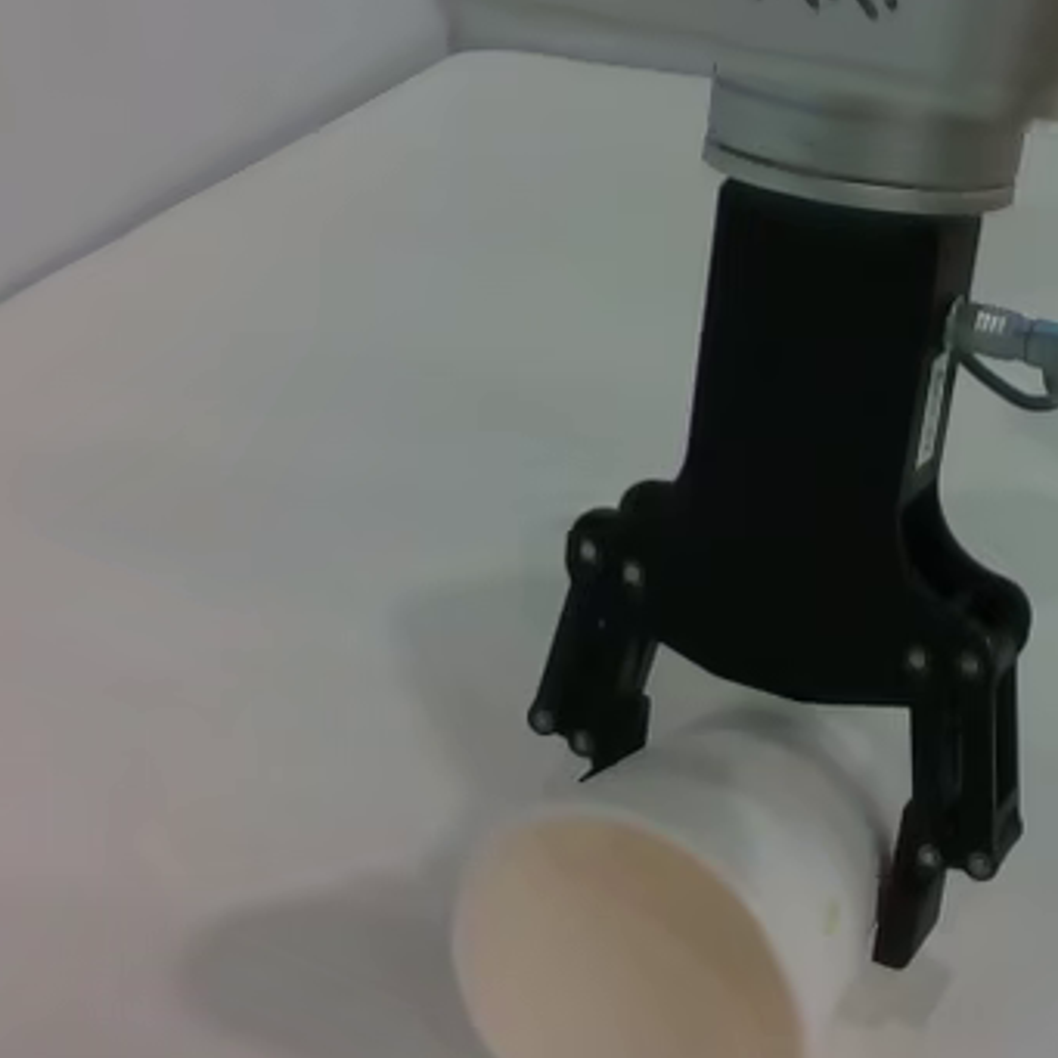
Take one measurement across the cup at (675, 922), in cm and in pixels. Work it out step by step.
Actual size: about 6.5 cm
Edges: (488, 838), (839, 996)
Size in pixels = sqrt((839 - 488)^2 + (996 - 838)^2) = 385 px
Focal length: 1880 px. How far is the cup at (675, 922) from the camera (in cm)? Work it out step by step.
Depth = focal length * actual size / size in pixels = 1880 * 6.5 / 385 = 31.7 cm
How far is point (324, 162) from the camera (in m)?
0.807
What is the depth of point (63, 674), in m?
0.471
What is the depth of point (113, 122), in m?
0.703
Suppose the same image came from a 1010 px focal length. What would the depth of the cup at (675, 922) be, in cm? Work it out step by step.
Depth = focal length * actual size / size in pixels = 1010 * 6.5 / 385 = 17.1 cm
